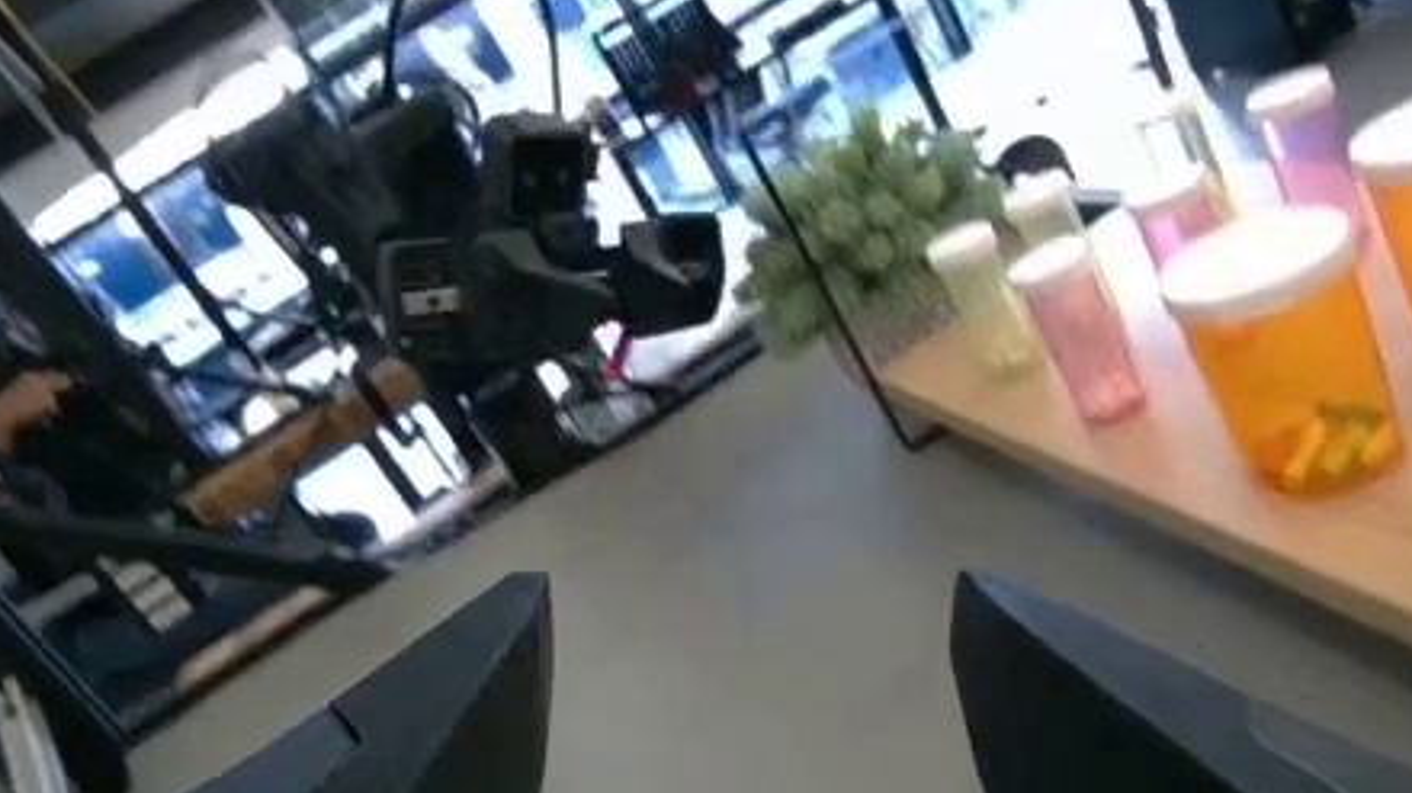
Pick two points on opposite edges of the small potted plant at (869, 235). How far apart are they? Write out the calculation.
Real span ≈ 11.7 cm
Edges: (859, 343), (881, 119)
Span in pixels = √((881 − 859)² + (343 − 119)²) = 225 px
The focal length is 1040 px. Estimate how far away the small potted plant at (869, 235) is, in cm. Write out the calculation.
Distance = focal length × real span ÷ span in pixels = 1040 × 11.7 ÷ 225 = 54.1 cm
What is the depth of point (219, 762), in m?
0.63
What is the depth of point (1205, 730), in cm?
7.1
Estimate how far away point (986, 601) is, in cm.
10.1
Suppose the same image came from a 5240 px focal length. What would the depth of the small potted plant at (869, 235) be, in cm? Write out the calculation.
Distance = focal length × real span ÷ span in pixels = 5240 × 11.7 ÷ 225 = 272.5 cm
